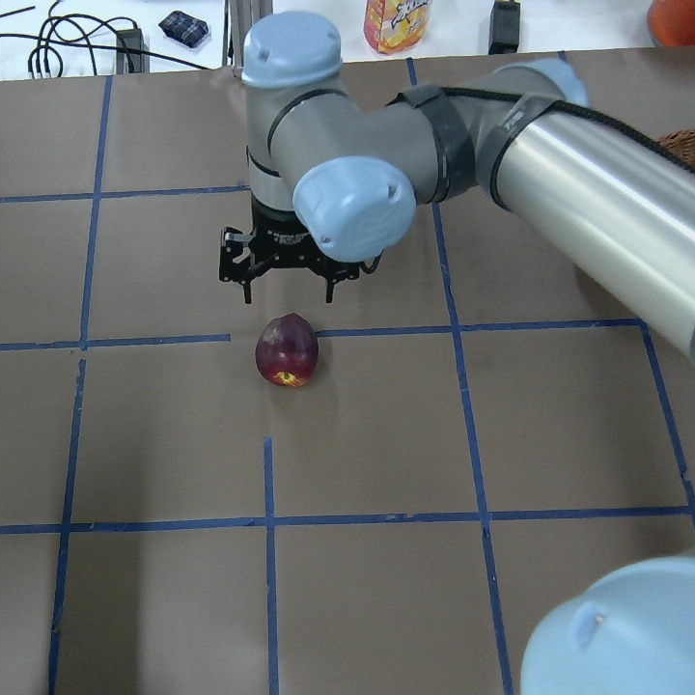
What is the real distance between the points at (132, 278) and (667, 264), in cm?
70.5
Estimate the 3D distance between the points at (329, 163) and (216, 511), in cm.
47.2
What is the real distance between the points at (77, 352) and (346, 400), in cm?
35.8
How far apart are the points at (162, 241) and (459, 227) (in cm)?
41.6
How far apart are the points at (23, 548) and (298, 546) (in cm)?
32.2
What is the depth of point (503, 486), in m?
0.790
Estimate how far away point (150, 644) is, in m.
0.741
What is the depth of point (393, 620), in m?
0.738
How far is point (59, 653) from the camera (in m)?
0.740
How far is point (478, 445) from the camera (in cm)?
80.8
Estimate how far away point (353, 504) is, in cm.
79.1
